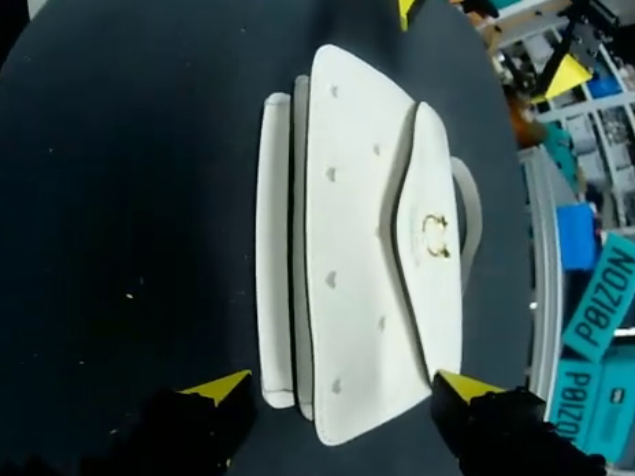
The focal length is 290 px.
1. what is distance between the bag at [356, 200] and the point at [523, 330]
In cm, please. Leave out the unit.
42.8
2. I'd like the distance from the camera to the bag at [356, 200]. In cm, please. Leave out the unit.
13.0
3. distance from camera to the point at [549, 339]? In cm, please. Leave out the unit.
59.2
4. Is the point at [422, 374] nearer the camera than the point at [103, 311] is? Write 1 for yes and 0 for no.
0
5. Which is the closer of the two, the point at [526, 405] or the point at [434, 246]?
point at [526, 405]
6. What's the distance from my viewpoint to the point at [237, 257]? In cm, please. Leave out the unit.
15.5
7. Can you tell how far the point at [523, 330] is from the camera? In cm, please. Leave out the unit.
36.8
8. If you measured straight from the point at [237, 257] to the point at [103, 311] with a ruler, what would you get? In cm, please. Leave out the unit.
8.0
